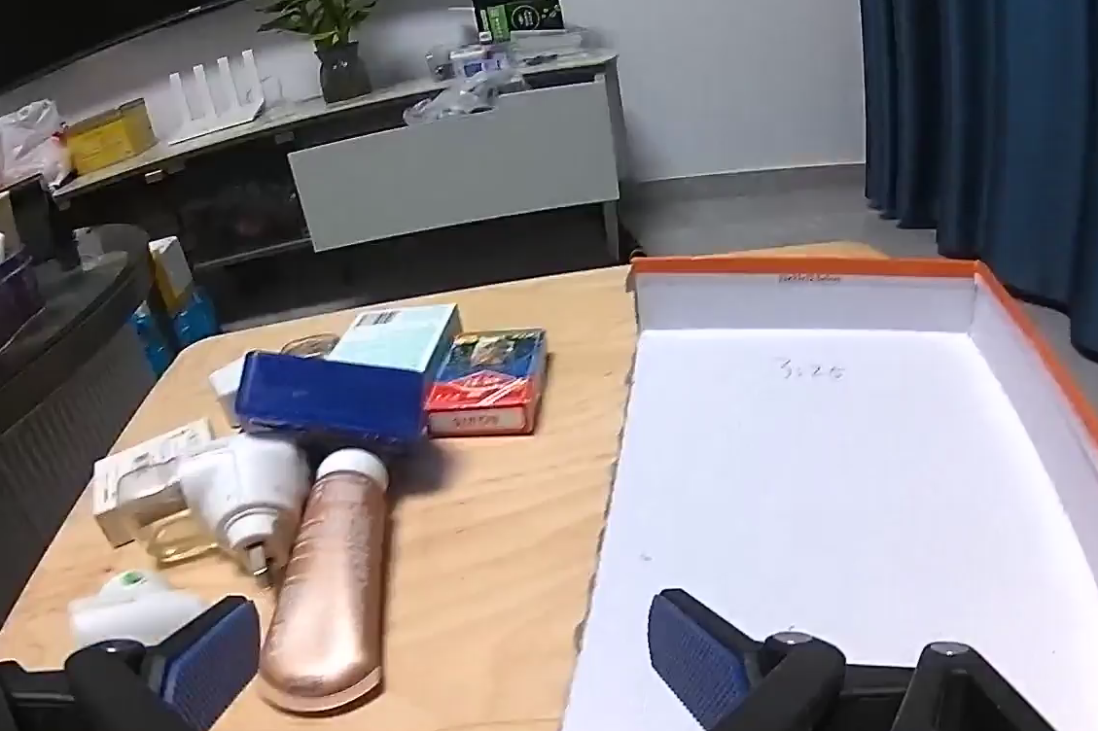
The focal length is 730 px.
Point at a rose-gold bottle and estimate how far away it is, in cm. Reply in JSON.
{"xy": [321, 658], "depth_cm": 26.3}
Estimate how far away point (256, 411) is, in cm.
32.6
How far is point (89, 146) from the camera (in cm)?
147.5
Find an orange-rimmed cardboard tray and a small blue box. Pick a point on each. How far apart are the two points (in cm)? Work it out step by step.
Orange-rimmed cardboard tray: pixel (862, 456), depth ≈ 31.1 cm
Small blue box: pixel (321, 400), depth ≈ 33.3 cm
Gap in the image plane ≈ 25.8 cm
Depth gap = 33.3 - 31.1 = 2.2 cm
Straight-line distance = sqrt(gap in the image plane^2 + depth gap^2) = sqrt(25.8^2 + 2.2^2) = 25.9 cm
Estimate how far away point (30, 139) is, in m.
1.39
